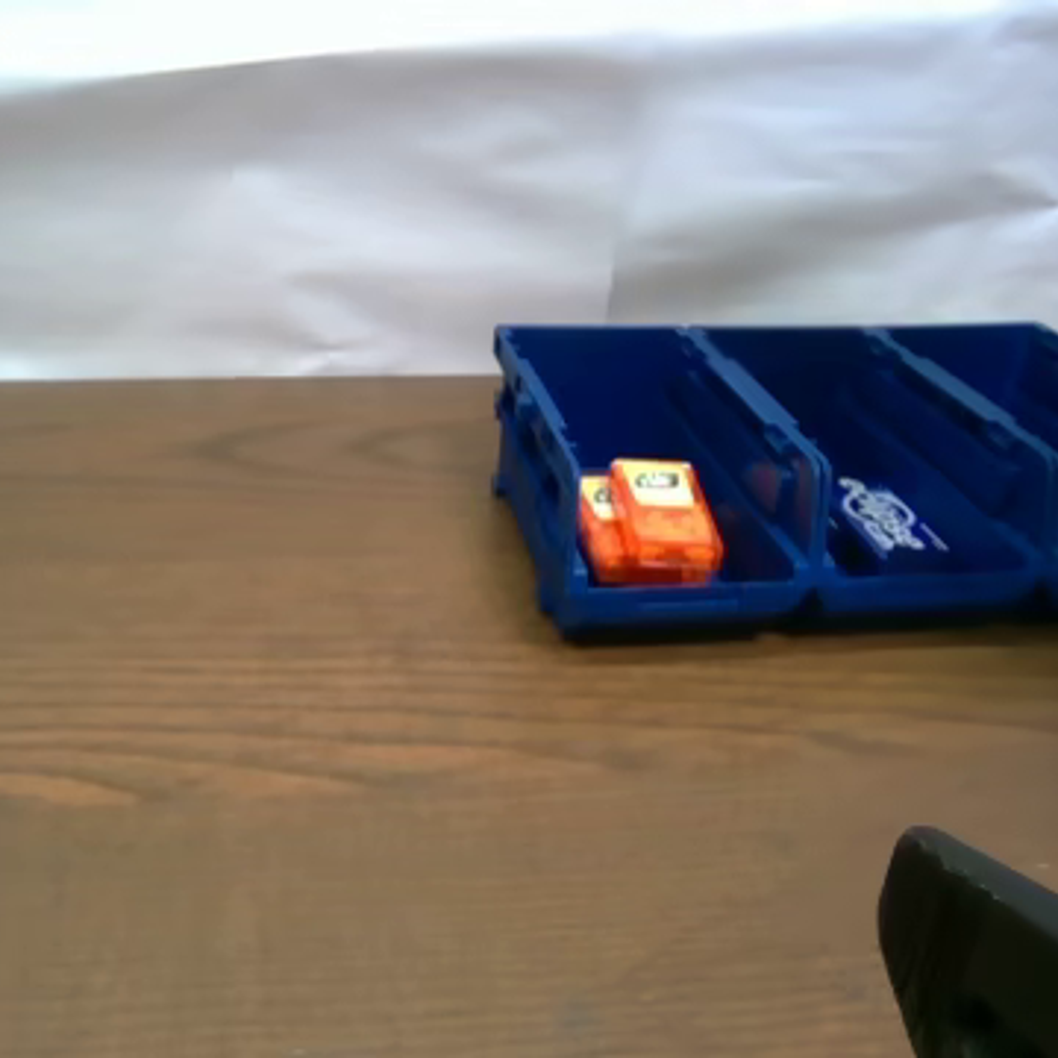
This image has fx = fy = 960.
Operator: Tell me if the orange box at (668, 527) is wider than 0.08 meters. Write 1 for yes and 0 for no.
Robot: 0
